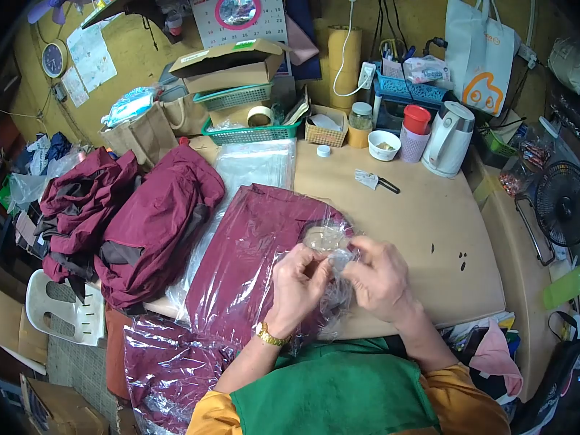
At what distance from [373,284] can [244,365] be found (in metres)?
0.23

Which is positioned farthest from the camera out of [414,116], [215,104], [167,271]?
[215,104]

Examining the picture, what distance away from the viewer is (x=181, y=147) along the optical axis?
650 mm

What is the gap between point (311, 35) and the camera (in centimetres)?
54.6

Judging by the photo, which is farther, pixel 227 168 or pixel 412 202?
pixel 227 168

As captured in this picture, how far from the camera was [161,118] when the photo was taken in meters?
0.62

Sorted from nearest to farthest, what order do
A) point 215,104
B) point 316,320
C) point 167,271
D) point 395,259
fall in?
point 395,259, point 316,320, point 167,271, point 215,104

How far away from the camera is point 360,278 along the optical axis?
26.2 cm

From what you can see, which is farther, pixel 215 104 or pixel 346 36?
pixel 215 104

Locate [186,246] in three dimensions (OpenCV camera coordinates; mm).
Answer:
(-243, 68, 479)

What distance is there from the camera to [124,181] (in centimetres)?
52.0

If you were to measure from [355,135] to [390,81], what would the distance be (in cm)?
21.3

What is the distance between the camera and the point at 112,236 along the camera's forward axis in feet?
1.52

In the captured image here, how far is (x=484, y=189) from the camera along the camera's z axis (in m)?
0.59

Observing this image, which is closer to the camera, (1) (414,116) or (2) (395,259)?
(2) (395,259)

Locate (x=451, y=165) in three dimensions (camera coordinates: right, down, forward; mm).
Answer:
(482, -160, 526)

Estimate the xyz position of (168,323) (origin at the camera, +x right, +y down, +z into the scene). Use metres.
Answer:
(-0.380, 0.327, 0.561)

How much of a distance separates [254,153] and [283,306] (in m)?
0.50

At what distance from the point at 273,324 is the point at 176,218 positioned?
33.5cm

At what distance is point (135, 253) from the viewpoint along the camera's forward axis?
44.3cm

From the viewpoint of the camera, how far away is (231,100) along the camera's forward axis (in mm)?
587

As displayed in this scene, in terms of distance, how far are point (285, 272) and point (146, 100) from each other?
75.5 cm

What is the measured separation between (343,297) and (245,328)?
18.9 cm
